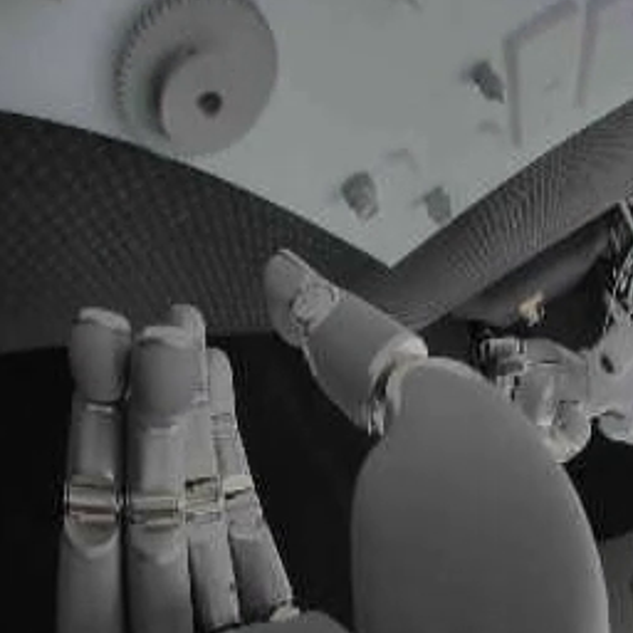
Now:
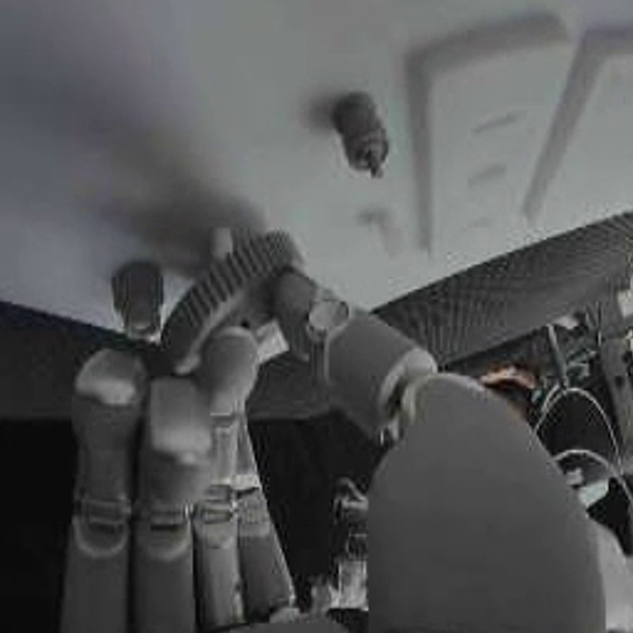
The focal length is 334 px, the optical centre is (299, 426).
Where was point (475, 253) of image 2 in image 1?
[549, 140]
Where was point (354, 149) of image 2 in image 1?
[487, 90]
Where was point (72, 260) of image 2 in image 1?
[327, 170]
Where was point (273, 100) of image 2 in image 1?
[447, 71]
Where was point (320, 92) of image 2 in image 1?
[467, 64]
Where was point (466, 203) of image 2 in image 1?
[539, 107]
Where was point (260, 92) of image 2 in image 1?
[443, 68]
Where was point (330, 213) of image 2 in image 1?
[465, 128]
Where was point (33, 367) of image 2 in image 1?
[256, 271]
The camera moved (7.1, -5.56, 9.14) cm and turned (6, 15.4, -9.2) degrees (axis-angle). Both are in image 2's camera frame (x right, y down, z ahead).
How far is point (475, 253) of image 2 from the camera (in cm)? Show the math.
Same point in image 1: (549, 140)
Lens distortion: too large to triangulate
Depth by eye ≈ 19.6 cm
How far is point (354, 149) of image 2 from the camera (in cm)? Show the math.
Same point in image 1: (487, 90)
Lens distortion: too large to triangulate
Depth by eye ≈ 8.2 cm
